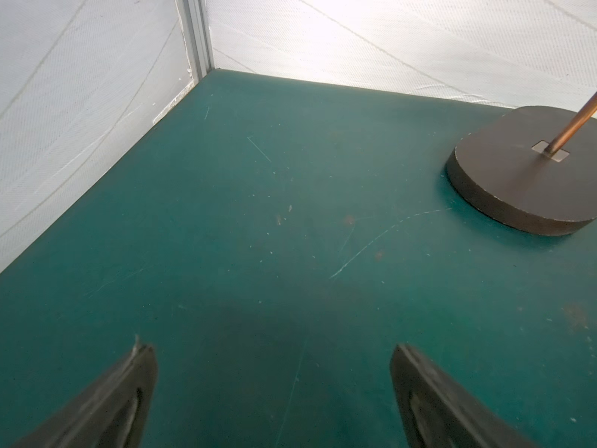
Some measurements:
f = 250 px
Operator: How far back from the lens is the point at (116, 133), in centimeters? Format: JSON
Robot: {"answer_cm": 27.9}
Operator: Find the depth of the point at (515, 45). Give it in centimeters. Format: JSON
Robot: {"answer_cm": 32.4}
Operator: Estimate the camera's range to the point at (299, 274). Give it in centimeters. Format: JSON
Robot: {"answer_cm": 19.3}
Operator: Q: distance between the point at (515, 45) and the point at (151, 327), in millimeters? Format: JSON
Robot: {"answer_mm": 474}
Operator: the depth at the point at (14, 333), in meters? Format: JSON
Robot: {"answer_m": 0.150}
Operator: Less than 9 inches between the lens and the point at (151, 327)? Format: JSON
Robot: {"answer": true}
